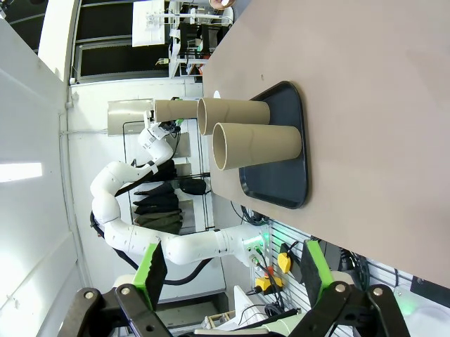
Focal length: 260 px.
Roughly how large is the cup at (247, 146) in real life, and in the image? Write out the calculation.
Real size ~ 17.3 cm
Edge pixels: (212, 146), (301, 146)
Apparent size = 301 - 212 = 89 px
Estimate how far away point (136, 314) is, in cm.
8.5
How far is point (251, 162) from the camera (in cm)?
45.5
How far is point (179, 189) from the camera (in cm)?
424.8
